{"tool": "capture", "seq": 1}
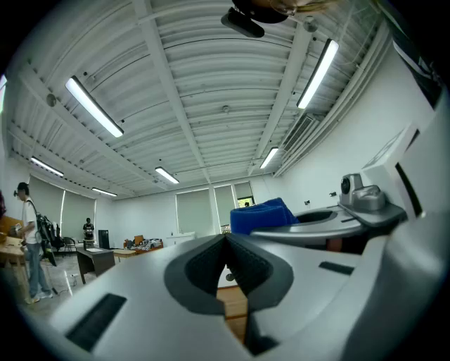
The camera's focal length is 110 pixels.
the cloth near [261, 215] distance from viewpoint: 0.4 feet
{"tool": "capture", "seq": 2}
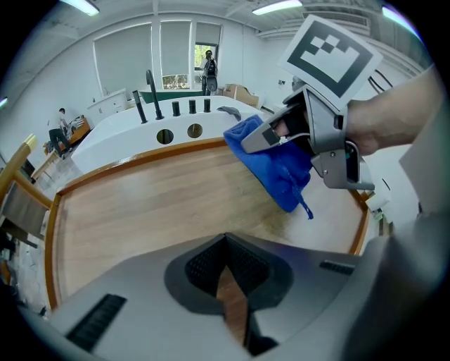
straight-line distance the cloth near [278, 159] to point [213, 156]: 0.3 feet
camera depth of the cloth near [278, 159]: 0.5 feet
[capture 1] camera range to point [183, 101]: 4.6 feet
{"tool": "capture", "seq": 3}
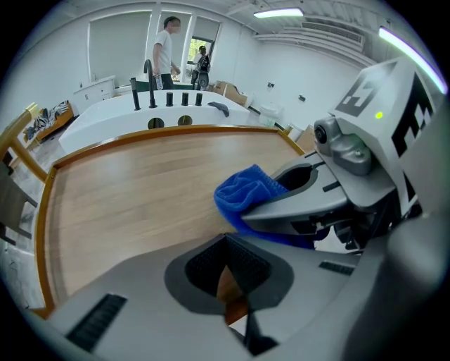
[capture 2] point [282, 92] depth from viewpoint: 8.0 feet
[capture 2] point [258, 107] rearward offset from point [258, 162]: 8.9 feet
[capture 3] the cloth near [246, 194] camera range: 0.3 feet
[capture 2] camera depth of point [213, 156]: 0.6 feet
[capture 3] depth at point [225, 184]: 0.4 feet
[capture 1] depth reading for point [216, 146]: 8.6 feet
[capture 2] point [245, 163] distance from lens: 0.6 feet
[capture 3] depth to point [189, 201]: 0.4 feet
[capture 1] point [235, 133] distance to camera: 7.5 feet
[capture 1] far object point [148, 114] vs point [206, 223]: point [206, 223]
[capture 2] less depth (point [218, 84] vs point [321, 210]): point [321, 210]
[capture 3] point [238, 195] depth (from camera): 0.4 feet
